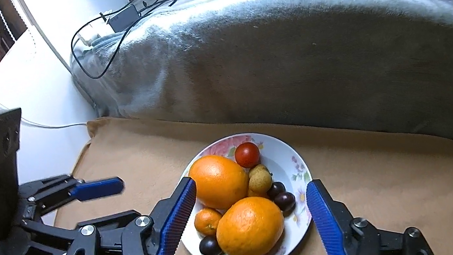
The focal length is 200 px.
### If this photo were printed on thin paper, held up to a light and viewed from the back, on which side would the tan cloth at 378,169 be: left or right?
Left.

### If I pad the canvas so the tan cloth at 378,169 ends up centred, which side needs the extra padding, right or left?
Right.

